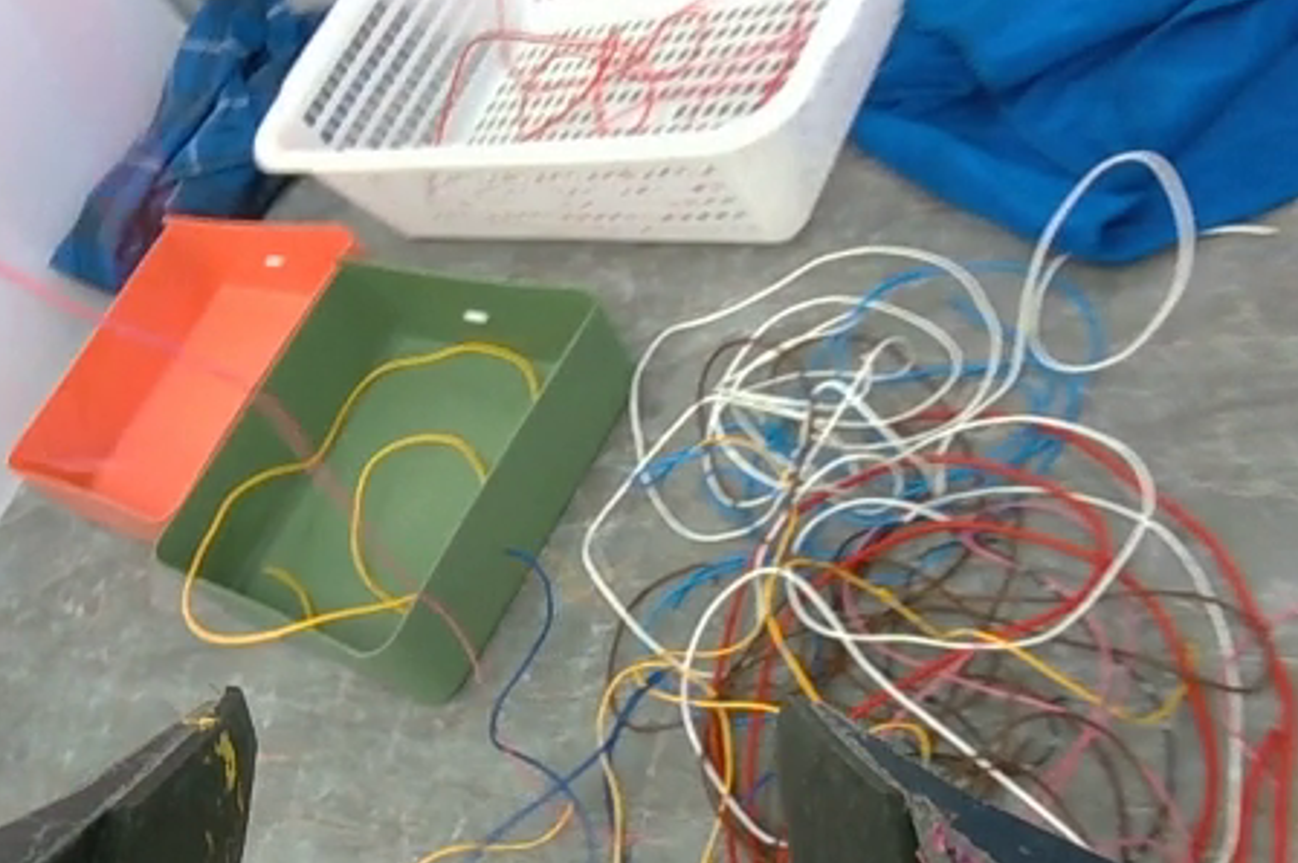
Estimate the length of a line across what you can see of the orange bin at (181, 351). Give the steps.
Real size ≈ 20.7 cm
Edges: (74, 509), (268, 224)
Size in pixels = √((268 - 74)² + (509 - 224)²) = 345 px
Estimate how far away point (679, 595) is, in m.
0.495
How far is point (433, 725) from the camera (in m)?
0.523
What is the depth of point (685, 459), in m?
0.530
